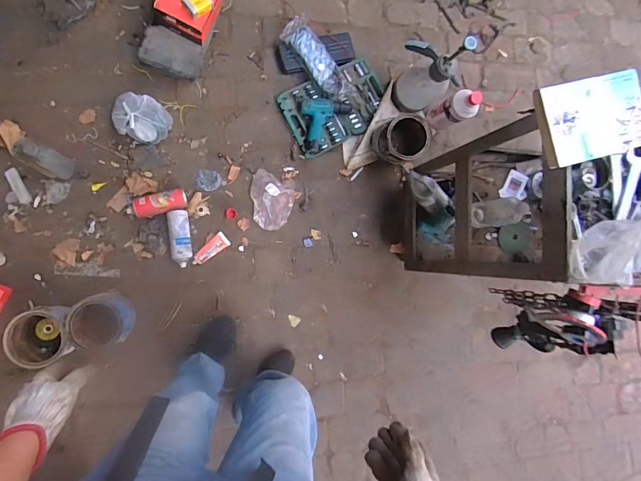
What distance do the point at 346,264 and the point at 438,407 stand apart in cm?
63.0

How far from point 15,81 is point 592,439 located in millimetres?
2433

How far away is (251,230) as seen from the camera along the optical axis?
132.8 centimetres

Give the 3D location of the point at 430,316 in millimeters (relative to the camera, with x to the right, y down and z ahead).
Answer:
(397, 275, 1466)

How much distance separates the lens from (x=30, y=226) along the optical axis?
119.5cm

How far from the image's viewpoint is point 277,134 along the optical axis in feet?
4.431

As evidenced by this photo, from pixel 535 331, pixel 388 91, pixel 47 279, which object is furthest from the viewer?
pixel 388 91

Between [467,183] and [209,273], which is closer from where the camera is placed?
[467,183]

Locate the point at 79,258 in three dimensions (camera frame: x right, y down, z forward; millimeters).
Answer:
(-770, 57, 1219)

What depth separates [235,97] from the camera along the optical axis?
132.5 centimetres

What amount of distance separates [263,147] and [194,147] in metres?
0.235

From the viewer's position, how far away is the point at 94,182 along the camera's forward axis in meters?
1.235

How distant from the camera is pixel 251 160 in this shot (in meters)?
1.339

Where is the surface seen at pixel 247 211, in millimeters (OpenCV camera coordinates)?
(-251, -101, 1333)

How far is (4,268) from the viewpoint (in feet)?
3.845

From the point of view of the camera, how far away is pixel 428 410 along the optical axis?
1.462m

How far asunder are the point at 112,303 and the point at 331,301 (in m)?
0.698

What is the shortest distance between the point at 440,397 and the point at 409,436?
1.011 metres

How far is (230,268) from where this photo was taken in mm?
1315

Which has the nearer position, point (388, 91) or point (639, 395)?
point (388, 91)

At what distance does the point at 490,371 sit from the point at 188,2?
1.582 m

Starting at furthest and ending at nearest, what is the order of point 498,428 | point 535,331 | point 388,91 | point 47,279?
point 498,428, point 388,91, point 47,279, point 535,331

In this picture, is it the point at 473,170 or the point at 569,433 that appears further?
the point at 569,433
